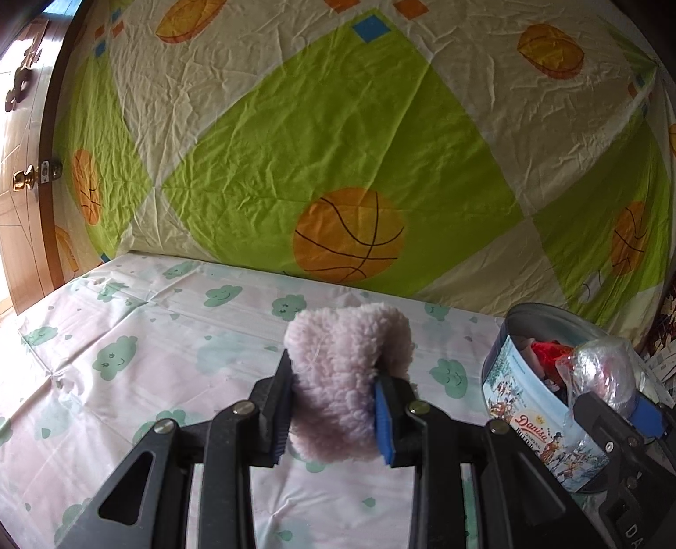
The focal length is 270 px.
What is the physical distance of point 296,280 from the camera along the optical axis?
0.401m

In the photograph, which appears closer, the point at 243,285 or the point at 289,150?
the point at 289,150

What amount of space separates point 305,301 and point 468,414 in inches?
9.74

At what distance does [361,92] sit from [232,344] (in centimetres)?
32.4

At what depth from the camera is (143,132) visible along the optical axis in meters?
0.307

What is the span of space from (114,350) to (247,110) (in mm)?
328

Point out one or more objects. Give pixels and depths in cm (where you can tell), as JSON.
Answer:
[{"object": "basketball-print cloth", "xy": [338, 143], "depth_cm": 30.0}, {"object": "wooden door", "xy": [23, 165]}]

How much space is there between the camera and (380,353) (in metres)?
0.105

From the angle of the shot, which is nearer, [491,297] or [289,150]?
[289,150]

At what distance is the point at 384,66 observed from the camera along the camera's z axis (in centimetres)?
25.3

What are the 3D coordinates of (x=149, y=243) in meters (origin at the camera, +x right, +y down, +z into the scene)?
(-0.347, -0.063, 0.406)

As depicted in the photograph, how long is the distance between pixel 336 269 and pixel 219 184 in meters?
0.210

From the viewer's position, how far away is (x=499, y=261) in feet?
1.171

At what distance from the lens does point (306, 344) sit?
0.345 feet

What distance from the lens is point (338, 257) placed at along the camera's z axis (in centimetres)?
37.3

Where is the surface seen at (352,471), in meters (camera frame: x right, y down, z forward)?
(0.011, 0.132, 0.146)

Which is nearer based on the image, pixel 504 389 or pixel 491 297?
pixel 504 389

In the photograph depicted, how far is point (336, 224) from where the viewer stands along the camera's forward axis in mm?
345
